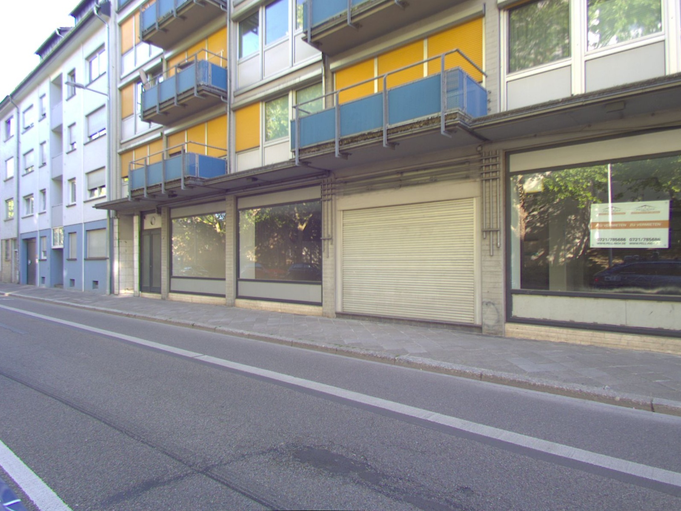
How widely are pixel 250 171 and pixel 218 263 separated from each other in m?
7.22

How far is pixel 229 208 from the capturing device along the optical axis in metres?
13.0

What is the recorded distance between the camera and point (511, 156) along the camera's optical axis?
7979 millimetres

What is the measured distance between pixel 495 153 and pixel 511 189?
724 millimetres

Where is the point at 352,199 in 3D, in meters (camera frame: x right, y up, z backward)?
(0.28, 1.31, -10.17)

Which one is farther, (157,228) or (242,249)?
(157,228)

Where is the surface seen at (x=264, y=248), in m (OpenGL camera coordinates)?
(-3.46, 0.31, -19.13)

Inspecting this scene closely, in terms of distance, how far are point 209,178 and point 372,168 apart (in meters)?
5.12

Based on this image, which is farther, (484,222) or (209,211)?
(209,211)

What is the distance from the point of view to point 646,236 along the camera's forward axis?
270 inches

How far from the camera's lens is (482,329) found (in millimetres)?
8256

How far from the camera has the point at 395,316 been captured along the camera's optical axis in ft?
31.1

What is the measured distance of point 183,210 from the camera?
1487cm

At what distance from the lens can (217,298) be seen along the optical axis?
13510 millimetres

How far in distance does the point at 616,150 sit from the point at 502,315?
3184 millimetres

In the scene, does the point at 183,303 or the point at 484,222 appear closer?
the point at 484,222

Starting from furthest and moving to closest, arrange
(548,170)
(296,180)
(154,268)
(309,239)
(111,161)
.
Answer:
(309,239) → (111,161) → (154,268) → (296,180) → (548,170)

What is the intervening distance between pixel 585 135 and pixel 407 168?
3.23 meters

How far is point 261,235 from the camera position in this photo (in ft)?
62.3

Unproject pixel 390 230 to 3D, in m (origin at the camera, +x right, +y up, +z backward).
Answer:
(1.11, 0.54, -9.56)

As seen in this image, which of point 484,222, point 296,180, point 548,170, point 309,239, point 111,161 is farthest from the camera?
point 309,239

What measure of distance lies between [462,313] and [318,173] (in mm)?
4861

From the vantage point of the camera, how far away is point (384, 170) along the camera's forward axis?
964cm
